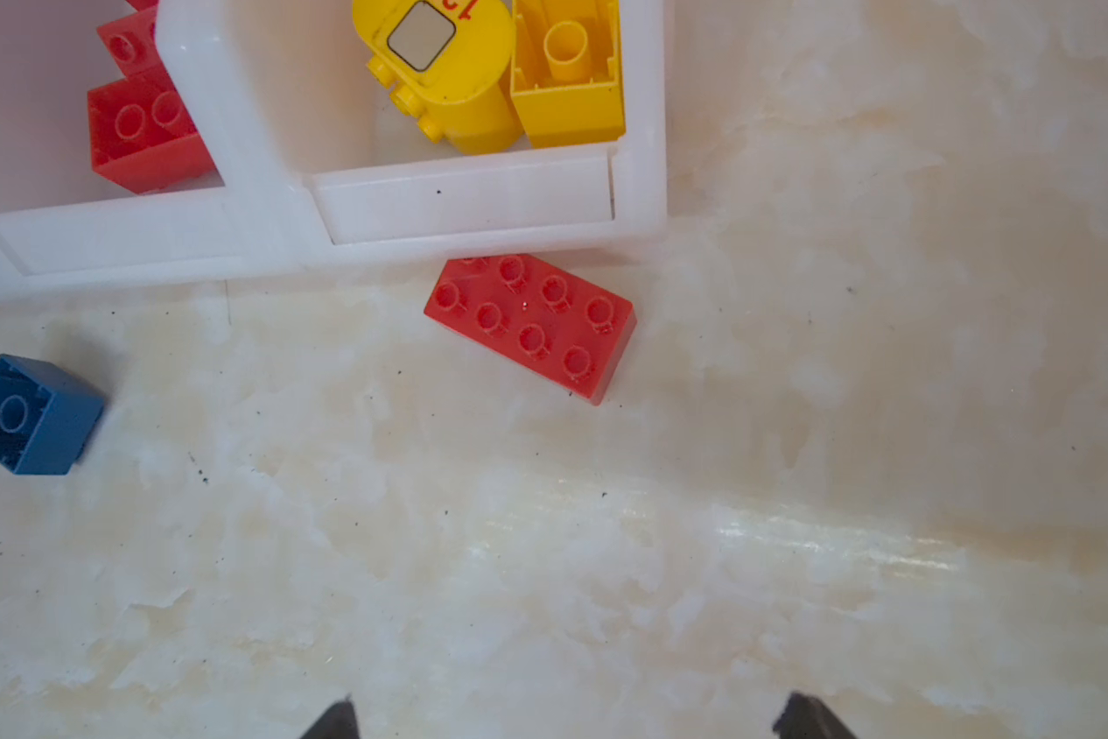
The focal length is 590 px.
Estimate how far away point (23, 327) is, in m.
0.251
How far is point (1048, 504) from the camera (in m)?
0.175
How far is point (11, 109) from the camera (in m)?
0.204
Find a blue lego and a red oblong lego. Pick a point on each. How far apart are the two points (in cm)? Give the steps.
Blue lego: at (34, 414), depth ≈ 22.0 cm
Red oblong lego: at (519, 305), depth ≈ 19.3 cm
Difference in the image plane ≈ 18.7 cm
Depth difference = 22.0 − 19.3 = 2.7 cm
Total distance = √(difference in the image plane² + depth difference²) = √(18.7² + 2.7²) = 18.9 cm
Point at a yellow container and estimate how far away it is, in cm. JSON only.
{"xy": [437, 28], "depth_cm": 18.9}
